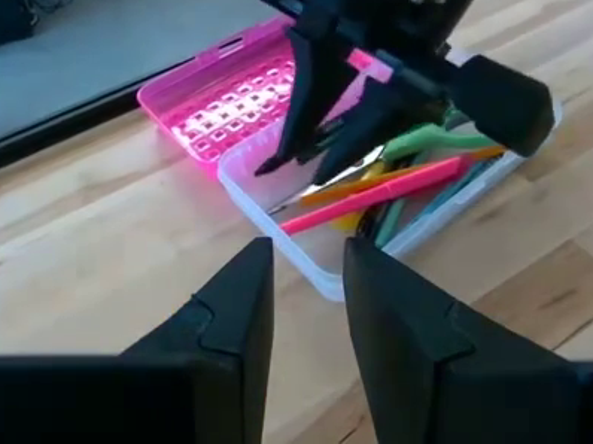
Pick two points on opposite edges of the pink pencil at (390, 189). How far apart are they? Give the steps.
Real size ≈ 13.5 cm
Edge pixels: (282, 228), (470, 161)
Size in the image = sqrt((470 - 282)^2 + (228 - 161)^2) = 200 px
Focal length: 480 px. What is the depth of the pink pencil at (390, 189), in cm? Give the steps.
Depth = focal length * real size / size in the image = 480 * 13.5 / 200 = 32.4 cm
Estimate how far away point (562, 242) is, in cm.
29.7
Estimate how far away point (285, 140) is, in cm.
29.4
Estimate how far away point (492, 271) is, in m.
0.289
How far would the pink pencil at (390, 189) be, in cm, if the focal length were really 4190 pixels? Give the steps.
Depth = focal length * real size / size in the image = 4190 * 13.5 / 200 = 282.8 cm
